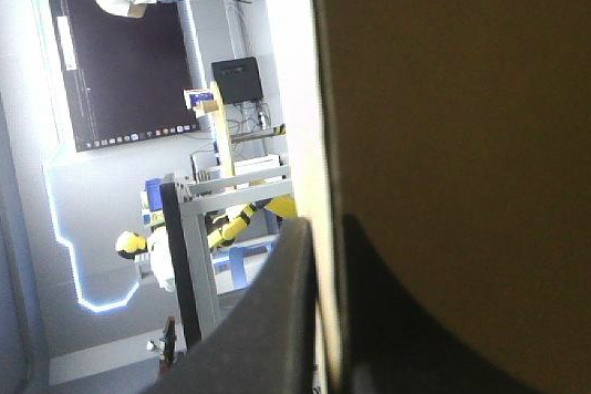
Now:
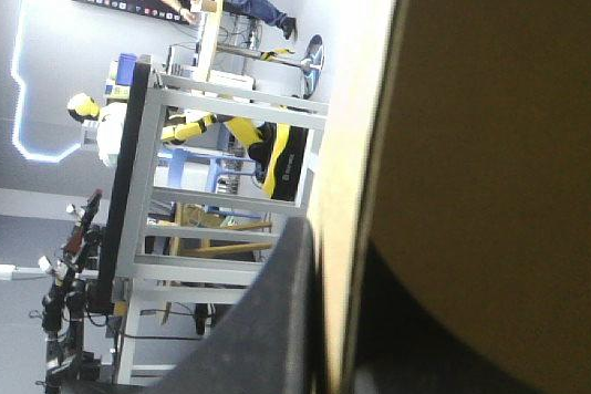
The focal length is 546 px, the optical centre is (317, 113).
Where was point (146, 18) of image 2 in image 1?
[160, 139]
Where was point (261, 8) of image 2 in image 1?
[259, 87]
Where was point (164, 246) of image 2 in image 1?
hidden
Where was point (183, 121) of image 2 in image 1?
[226, 220]
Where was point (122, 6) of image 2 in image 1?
[134, 137]
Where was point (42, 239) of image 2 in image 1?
[133, 386]
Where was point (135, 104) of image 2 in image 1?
[173, 223]
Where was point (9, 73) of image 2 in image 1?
[54, 240]
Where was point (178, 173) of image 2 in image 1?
[241, 271]
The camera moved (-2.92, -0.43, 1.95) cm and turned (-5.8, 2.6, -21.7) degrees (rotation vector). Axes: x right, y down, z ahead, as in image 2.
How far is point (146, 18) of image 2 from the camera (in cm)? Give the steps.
In image 1: (160, 139)
Lens distortion: small
With the camera's turn undone = (160, 139) rotated by (5.8, -2.6, 21.7) degrees = (144, 19)
Parallax in x = 144 - 146 = -2 px, too small to triangulate
Depth ≈ 486.2 cm
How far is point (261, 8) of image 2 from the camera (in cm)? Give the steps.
In image 1: (259, 87)
Lens distortion: small
With the camera's turn undone = (259, 87) rotated by (5.8, -2.6, 21.7) degrees = (258, 7)
Parallax in x = 258 - 261 = -3 px, too small to triangulate
Depth ≈ 436.6 cm
